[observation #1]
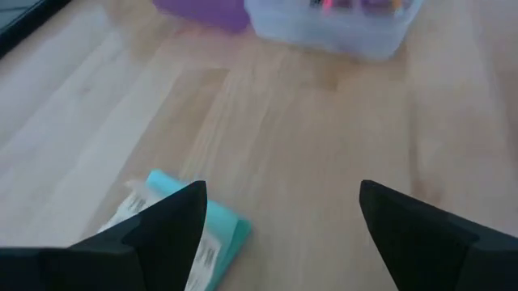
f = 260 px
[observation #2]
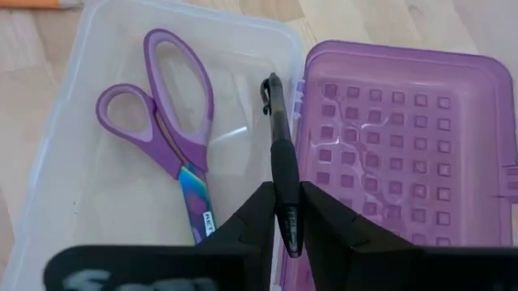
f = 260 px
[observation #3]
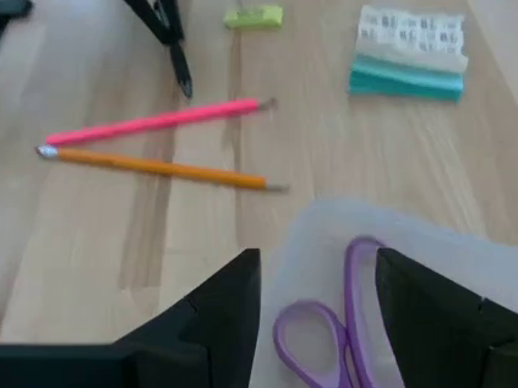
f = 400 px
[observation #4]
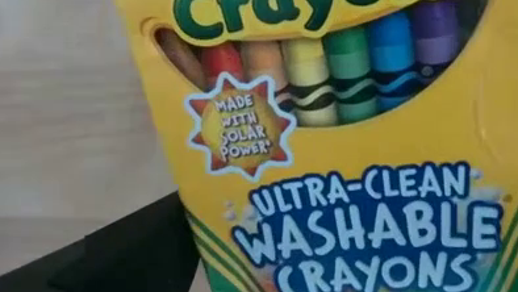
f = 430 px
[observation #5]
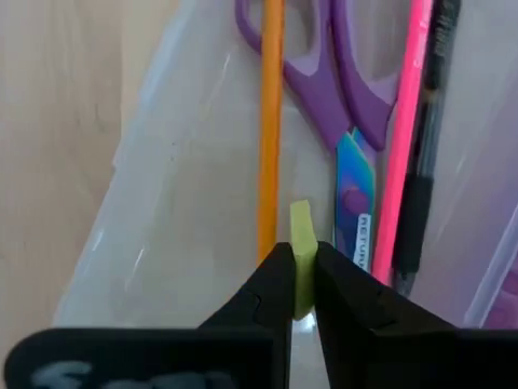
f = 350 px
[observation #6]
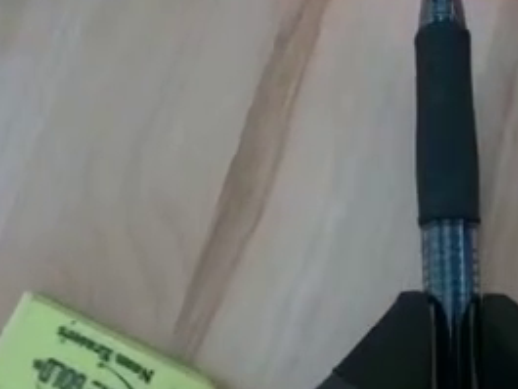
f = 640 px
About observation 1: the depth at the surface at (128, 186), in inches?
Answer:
7.1
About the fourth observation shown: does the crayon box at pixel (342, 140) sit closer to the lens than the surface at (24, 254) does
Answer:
yes
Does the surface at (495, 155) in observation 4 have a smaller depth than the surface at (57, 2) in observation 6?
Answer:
yes
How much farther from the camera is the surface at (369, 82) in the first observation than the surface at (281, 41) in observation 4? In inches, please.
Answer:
4.3
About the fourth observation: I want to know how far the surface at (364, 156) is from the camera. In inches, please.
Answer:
3.1
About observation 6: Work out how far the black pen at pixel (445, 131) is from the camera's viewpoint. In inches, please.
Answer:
4.2
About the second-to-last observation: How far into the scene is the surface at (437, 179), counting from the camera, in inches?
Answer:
5.7
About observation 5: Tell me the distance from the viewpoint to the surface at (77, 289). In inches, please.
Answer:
6.0
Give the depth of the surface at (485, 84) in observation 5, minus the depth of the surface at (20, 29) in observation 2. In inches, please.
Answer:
-1.4
